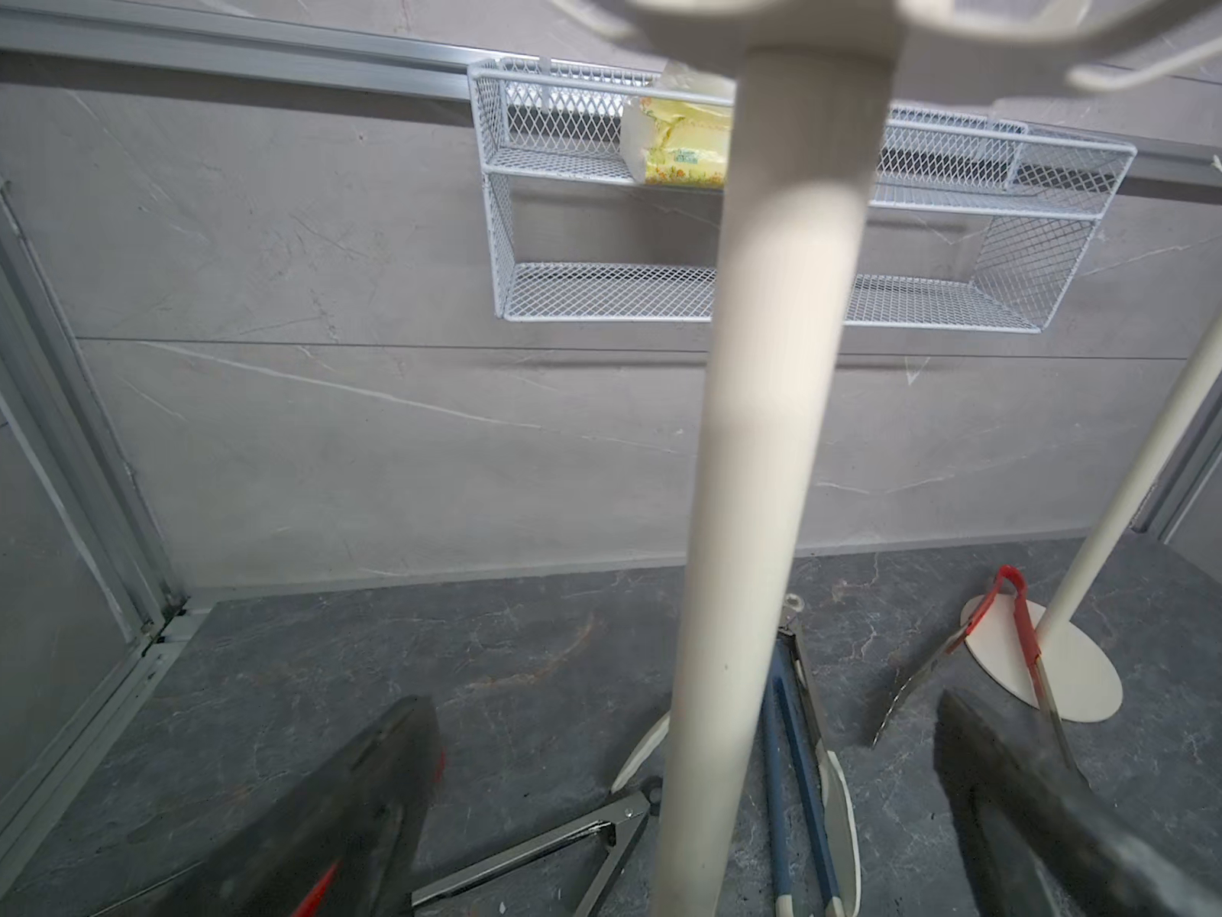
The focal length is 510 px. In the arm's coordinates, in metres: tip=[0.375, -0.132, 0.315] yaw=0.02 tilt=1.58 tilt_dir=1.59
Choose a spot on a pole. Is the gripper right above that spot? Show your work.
Pole: pixel (810, 97)
Going straight down, the gripper lands at: (685, 728)
Gap right in the image ≈ 0.007 m
Gap up in the image ≈ 0.004 m
Image right, in the arm's axes = (cos(yaw), sin(yaw)) = (cos(0.02), sin(0.02)) = (1.000, 0.020)
Image up, in the arm's axes = (-sin(yaw), cos(yaw)) = (-0.020, 1.000)
Move = gap right · image right + gap up · image up = 0.007 · (1.000, 0.020) + 0.004 · (-0.020, 1.000) = (0.007, 0.004) m
New position = tip + move = (0.375, -0.132) + (0.007, 0.004) = (0.382, -0.128) m
Length of the move = √(0.007² + 0.004²) = 0.008 m
Lined up (within 0.02 m)? 0.008 < 0.02, so yes
